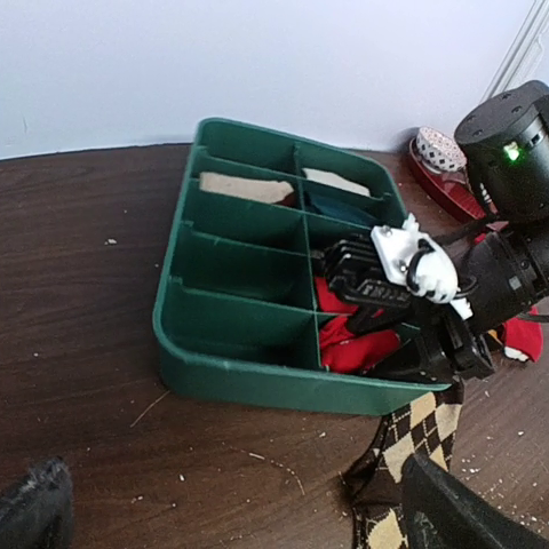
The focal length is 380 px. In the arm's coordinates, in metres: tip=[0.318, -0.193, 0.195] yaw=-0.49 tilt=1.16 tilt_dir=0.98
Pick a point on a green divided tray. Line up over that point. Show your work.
Green divided tray: pixel (239, 320)
Where the gripper would land: (177, 528)
Gap right in the picture ≈ 0.032 m
Gap up in the picture ≈ 0.153 m
Picture right, in the arm's axes = (cos(yaw), sin(yaw)) = (cos(-0.49), sin(-0.49)) = (0.882, -0.471)
Picture up, in the arm's axes = (-sin(yaw), cos(yaw)) = (0.471, 0.882)
Move = gap right × picture right + gap up × picture up = 0.032 × (0.882, -0.471) + 0.153 × (0.471, 0.882) = (0.100, 0.120) m
Goal = tip + move = (0.318, -0.193) + (0.100, 0.120) = (0.418, -0.073) m
Length of the move = √(0.100² + 0.120²) = 0.156 m
Lined up already (within 0.02 m)? 0.156 ≥ 0.02, so no
